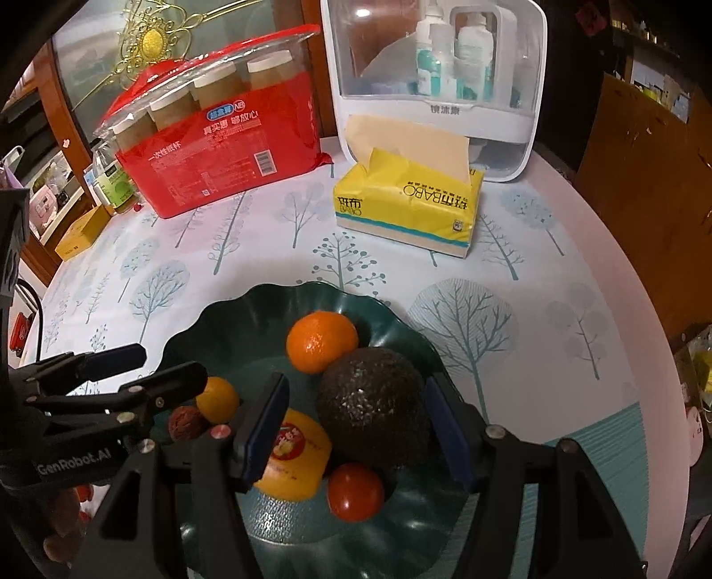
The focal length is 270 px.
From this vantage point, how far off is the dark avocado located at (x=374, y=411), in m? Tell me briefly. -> 0.120 m.
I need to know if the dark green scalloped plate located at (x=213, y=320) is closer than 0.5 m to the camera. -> yes
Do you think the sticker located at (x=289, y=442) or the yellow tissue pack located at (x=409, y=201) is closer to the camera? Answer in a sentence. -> The sticker is closer.
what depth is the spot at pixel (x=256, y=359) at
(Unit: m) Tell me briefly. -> Close to 0.195 m.
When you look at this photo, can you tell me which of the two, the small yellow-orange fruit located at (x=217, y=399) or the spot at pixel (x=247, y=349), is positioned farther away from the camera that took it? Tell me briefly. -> The spot at pixel (x=247, y=349), I'd say.
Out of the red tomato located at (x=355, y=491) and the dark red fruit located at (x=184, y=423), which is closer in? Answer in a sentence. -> That would be the red tomato.
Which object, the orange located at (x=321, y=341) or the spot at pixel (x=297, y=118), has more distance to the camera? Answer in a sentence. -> The spot at pixel (x=297, y=118) is further.
